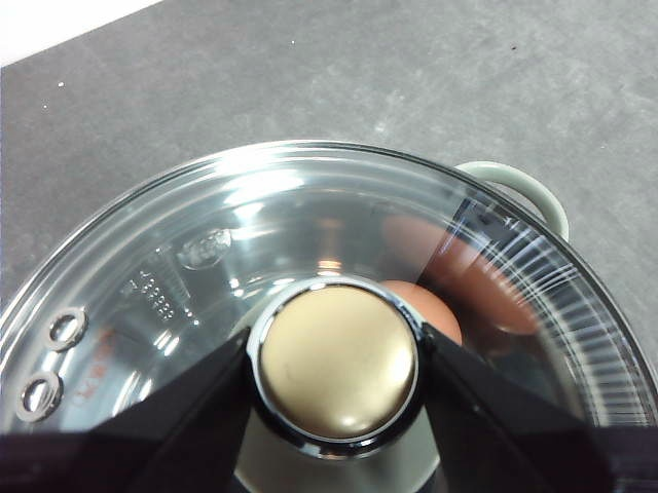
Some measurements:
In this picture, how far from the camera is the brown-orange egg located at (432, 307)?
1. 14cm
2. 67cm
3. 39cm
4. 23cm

4.

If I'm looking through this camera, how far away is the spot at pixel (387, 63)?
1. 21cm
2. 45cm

2.

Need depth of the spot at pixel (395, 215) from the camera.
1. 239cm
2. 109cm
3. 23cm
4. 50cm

3.

